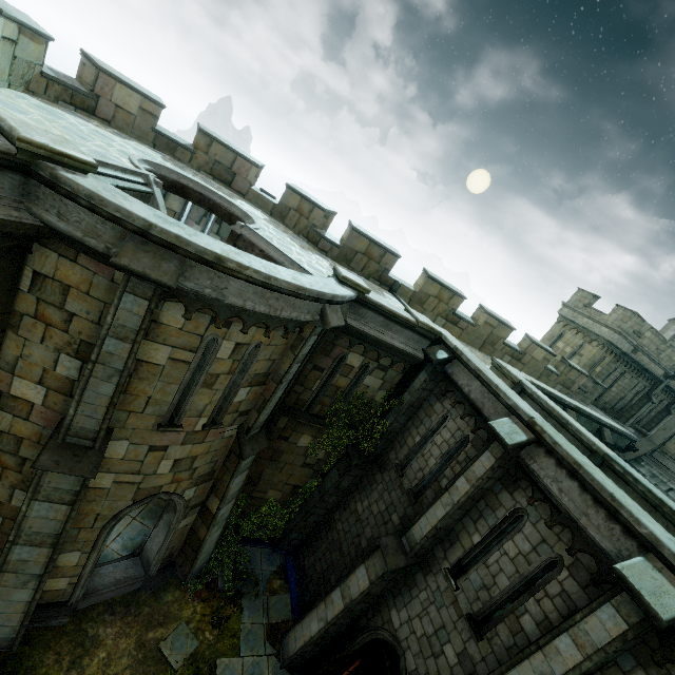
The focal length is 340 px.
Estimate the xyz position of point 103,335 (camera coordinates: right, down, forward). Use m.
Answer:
(-3.93, -0.03, 5.68)

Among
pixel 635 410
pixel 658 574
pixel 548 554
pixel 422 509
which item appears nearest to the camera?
pixel 658 574

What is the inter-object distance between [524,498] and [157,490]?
28.3 ft

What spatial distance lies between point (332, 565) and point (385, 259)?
11093 millimetres

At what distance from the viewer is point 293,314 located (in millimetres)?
7176

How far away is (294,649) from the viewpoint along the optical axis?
10047 mm

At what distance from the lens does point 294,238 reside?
39.8 feet

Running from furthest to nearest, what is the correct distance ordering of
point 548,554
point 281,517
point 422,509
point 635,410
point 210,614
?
point 635,410, point 281,517, point 210,614, point 422,509, point 548,554

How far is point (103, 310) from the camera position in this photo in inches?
229

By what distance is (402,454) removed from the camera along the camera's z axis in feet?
36.1

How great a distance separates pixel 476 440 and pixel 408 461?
8.65ft

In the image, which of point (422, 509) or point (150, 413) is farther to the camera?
point (422, 509)

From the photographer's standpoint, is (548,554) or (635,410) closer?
(548,554)

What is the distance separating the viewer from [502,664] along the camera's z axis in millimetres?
6266

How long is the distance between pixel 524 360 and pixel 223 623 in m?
17.1

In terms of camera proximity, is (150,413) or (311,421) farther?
(311,421)

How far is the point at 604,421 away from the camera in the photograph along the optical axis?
1545 cm

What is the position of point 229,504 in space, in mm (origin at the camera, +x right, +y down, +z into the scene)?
(-3286, 5081, 10258)

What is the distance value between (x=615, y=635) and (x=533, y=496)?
7.79 ft

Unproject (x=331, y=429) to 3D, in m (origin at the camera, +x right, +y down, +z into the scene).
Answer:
(-0.20, 3.21, 11.73)

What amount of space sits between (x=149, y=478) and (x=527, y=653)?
840 centimetres

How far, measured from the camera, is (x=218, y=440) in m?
8.84

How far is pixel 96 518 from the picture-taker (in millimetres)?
7883
